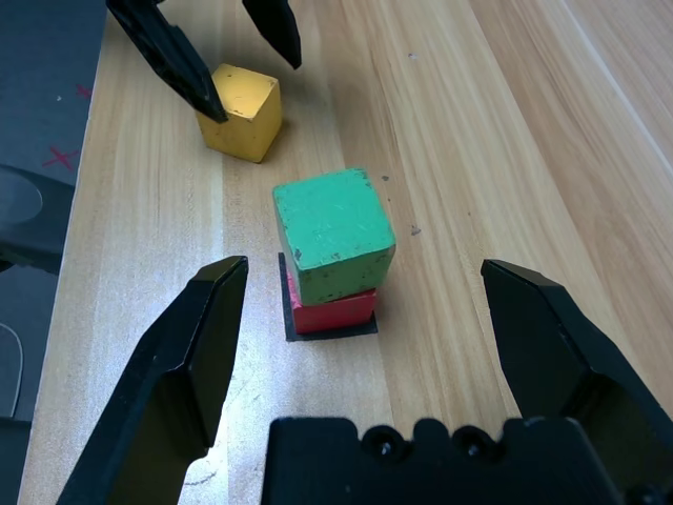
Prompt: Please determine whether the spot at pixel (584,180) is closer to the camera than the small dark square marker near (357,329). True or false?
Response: False

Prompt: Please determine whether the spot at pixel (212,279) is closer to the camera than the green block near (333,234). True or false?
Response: True

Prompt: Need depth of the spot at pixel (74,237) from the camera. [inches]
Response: 9.7 inches

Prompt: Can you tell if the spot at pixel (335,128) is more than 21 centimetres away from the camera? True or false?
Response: True

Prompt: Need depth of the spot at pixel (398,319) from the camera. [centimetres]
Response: 23.3 centimetres

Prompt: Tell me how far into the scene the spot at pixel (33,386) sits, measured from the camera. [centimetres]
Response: 85.9 centimetres

